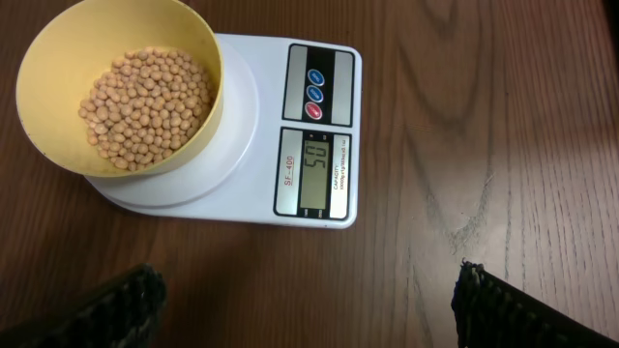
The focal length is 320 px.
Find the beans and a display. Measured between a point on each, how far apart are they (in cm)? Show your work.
Beans: pixel (145, 97), depth ≈ 21.8 cm
Display: pixel (314, 169), depth ≈ 23.9 cm
Gap in the image plane ≈ 12.9 cm
Depth gap = 23.9 − 21.8 = 2.1 cm
Straight-line distance = √(gap in the image plane² + depth gap²) = √(12.9² + 2.1²) = 13.1 cm
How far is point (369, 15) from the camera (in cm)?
29.1
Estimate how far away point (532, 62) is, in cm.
28.1
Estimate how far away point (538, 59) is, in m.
0.281
